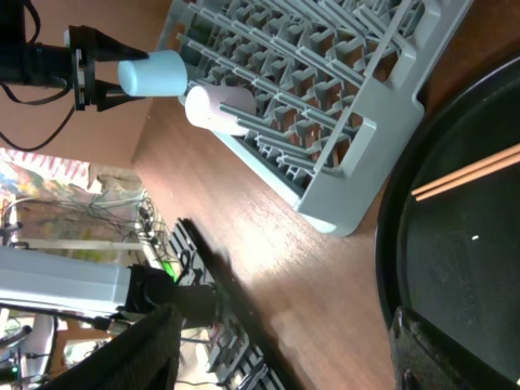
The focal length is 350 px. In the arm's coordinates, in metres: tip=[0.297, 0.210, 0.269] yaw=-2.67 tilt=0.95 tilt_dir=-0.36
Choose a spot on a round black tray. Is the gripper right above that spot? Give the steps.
Round black tray: pixel (477, 264)
Going straight down, the gripper lands at: (515, 288)
Offset right in the picture ≈ -0.028 m
Offset up in the picture ≈ 0.020 m
Picture right, in the arm's axes = (cos(yaw), sin(yaw)) = (cos(-2.67), sin(-2.67)) = (-0.891, -0.454)
Picture up, in the arm's axes = (-sin(yaw), cos(yaw)) = (0.454, -0.891)
Move = offset right × picture right + offset up × picture up = -0.028 × (-0.891, -0.454) + 0.020 × (0.454, -0.891) = (0.034, -0.005) m
Target = tip + move = (0.297, 0.210) + (0.034, -0.005) = (0.331, 0.205) m
Distance to move = √(0.034² + (-0.005)²) = 0.034 m
Lined up (within 0.02 m)? 0.034 ≥ 0.02, so no
